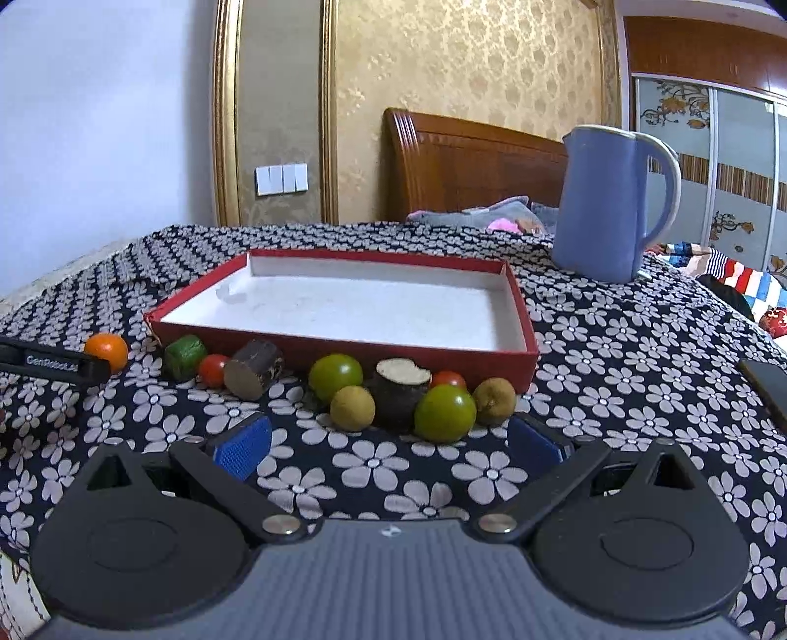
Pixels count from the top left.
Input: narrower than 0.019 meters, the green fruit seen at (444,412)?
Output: no
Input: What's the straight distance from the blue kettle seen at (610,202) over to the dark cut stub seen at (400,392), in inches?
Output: About 17.6 inches apart.
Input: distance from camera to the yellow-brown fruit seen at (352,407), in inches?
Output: The camera is 8.1 inches from the yellow-brown fruit seen at (352,407).
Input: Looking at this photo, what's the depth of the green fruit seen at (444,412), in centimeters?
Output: Somewhere near 19.5 centimeters.
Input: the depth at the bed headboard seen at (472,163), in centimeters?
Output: The bed headboard seen at (472,163) sits about 144.1 centimeters away.
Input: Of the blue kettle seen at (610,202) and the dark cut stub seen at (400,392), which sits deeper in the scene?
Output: The blue kettle, I'd say.
